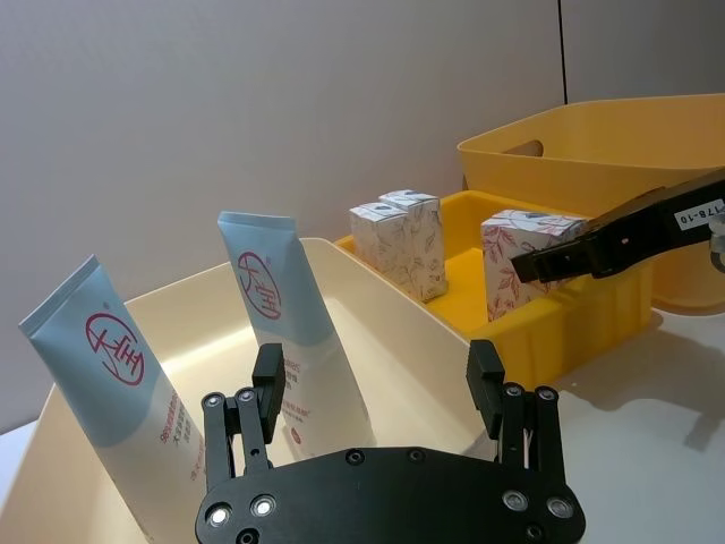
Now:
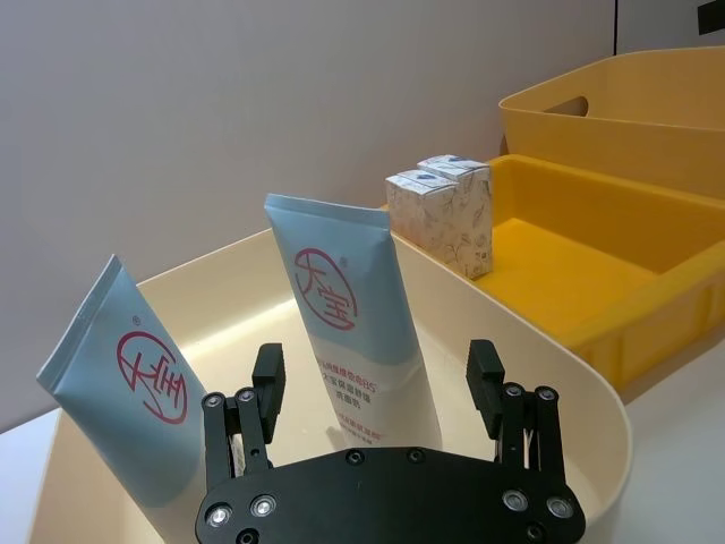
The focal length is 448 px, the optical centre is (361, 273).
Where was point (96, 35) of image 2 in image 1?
[103, 88]
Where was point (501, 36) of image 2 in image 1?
[458, 89]
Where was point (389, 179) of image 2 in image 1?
[351, 210]
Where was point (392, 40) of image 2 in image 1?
[358, 92]
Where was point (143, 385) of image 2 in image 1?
[104, 352]
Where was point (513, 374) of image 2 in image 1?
[438, 372]
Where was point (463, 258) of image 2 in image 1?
[418, 280]
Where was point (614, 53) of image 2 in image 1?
[566, 103]
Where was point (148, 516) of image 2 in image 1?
[102, 456]
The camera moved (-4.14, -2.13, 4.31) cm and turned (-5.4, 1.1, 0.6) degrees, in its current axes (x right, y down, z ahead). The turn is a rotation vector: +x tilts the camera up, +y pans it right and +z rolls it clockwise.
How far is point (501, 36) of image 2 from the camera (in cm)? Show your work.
In image 1: (458, 89)
Lens distortion: small
Without the rotation = (458, 89) rotated by (5.4, -1.1, -0.6) degrees = (451, 37)
Disparity in x = 451 - 501 = -50 px
Pixels from centre = 451 - 361 = 90 px
Depth = (focal length * move right - pixels from centre * move ahead) / disparity = (448 * (-4.14) - 90 * 4.31) / (-50) = (-1854.72 - 387.9) / (-50) = -2242.62 / (-50) = 44.9 cm
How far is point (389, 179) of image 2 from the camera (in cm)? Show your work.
In image 1: (351, 210)
Lens distortion: small
Without the rotation = (351, 210) rotated by (5.4, -1.1, -0.6) degrees = (341, 166)
Disparity in x = 341 - 389 = -48 px
Pixels from centre = 341 - 361 = -20 px
Depth = (focal length * move right - pixels from centre * move ahead) / disparity = (448 * (-4.14) - (-20) * 4.31) / (-48) = (-1854.72 - (-86.2)) / (-48) = -1768.52 / (-48) = 36.8 cm
